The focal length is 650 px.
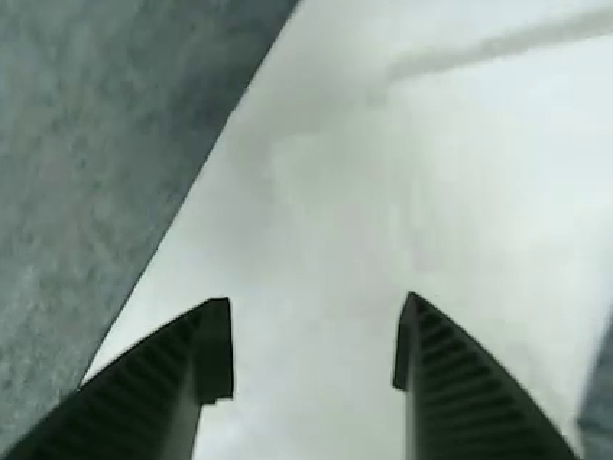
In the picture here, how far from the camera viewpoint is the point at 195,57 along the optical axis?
22.2 centimetres

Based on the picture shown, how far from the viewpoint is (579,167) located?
19.9 centimetres

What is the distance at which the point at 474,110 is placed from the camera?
0.673 ft

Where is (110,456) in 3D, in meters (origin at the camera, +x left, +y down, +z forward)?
(0.027, 0.031, 0.089)

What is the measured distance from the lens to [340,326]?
212 mm

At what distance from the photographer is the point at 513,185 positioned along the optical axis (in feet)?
0.665

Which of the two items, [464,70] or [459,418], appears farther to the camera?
[464,70]

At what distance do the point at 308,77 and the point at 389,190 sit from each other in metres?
0.046

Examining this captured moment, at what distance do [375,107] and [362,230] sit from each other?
40 mm

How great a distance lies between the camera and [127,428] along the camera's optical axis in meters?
0.095

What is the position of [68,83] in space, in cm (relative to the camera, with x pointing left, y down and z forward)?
(8.6, -5.3, 23.1)

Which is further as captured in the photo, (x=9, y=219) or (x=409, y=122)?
(x=9, y=219)

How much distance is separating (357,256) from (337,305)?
1.7cm

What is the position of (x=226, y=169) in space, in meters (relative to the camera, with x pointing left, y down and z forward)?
(0.027, -0.020, 0.219)

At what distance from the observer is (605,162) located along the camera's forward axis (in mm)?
198

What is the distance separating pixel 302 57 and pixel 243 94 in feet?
0.077

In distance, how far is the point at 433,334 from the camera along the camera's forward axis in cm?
12.1

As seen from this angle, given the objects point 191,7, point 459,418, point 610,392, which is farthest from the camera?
point 191,7

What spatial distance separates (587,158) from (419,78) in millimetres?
55

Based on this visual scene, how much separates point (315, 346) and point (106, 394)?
0.118 m

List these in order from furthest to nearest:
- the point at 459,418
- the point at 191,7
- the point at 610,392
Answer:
1. the point at 191,7
2. the point at 610,392
3. the point at 459,418

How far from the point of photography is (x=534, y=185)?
0.661 ft
